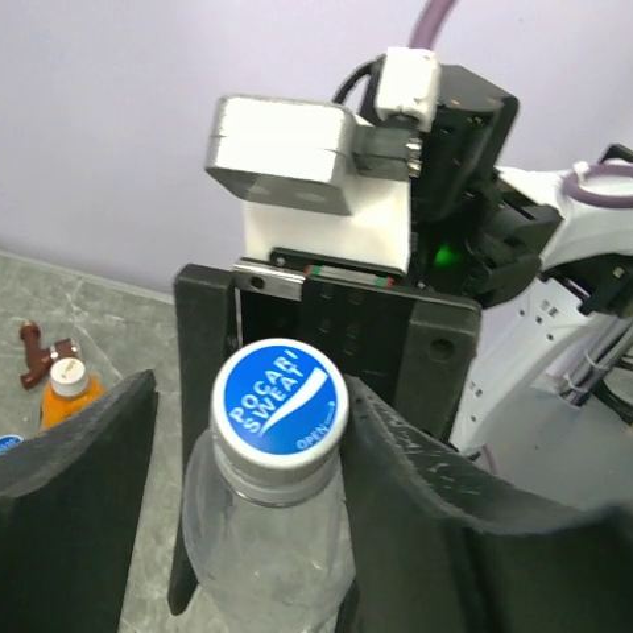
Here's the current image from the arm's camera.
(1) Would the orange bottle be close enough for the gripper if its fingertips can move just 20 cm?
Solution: no
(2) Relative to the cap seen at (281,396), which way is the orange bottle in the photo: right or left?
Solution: left
